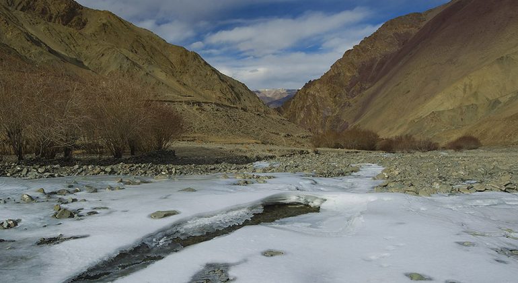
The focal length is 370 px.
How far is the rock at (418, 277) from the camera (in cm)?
420.7
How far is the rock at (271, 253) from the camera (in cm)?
508.2
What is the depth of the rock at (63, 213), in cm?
659.4
